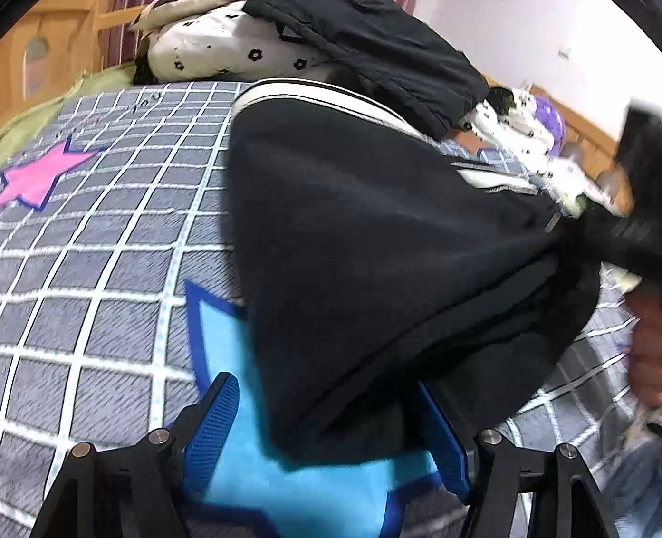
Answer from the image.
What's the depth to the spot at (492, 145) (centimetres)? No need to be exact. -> 60 cm from the camera.
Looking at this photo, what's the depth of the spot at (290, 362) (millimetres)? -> I'd say 95 mm.
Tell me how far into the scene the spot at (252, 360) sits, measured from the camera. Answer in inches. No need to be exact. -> Roughly 5 in.
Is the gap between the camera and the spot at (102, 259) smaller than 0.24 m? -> yes
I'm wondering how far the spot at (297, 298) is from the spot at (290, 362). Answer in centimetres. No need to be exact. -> approx 2 cm
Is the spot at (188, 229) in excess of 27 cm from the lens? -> no
